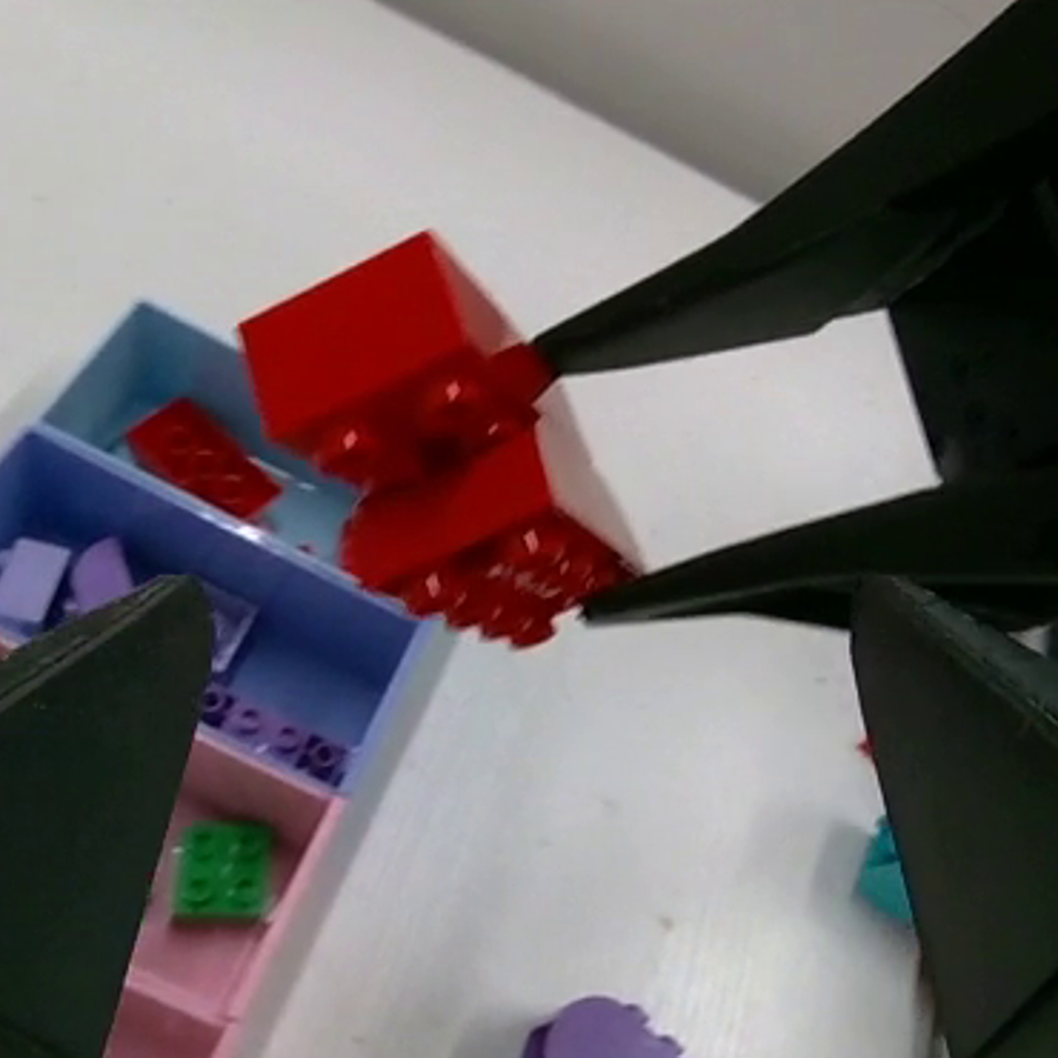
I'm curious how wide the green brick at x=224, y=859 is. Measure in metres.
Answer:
Approximately 0.032 metres
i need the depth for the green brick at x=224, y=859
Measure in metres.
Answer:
Approximately 0.399 metres
